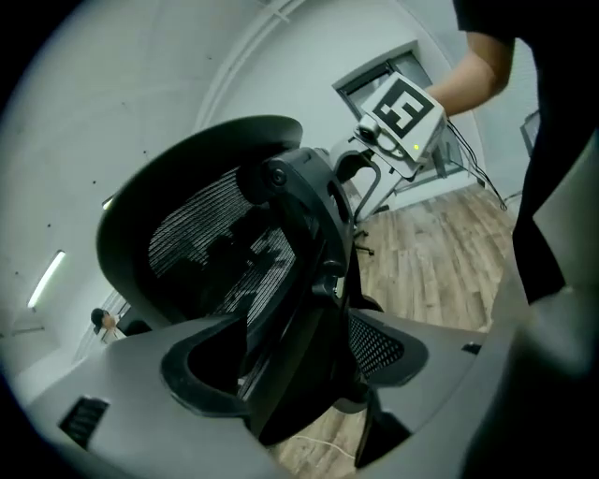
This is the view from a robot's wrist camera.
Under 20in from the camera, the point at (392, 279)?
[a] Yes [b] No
b
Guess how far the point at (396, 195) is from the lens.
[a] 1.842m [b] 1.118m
a
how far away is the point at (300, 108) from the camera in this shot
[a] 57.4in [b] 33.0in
a
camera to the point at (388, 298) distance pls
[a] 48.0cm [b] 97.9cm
b
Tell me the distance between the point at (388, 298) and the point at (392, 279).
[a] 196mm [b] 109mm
a
